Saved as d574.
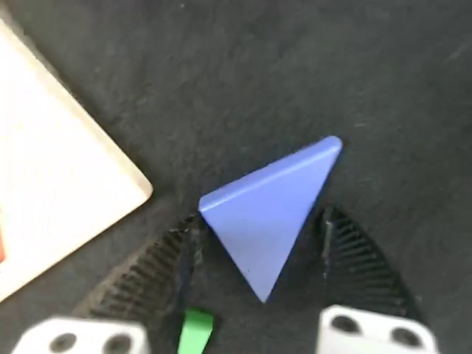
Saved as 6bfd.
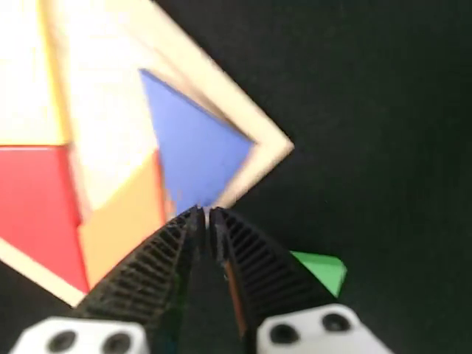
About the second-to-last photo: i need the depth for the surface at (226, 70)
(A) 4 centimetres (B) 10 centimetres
B
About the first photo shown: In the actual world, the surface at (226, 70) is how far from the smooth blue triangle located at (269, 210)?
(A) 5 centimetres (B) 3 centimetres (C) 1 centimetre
A
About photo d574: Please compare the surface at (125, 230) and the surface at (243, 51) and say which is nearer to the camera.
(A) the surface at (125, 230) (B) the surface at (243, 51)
B
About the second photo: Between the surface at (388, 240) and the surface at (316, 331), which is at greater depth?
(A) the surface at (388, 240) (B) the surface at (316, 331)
A
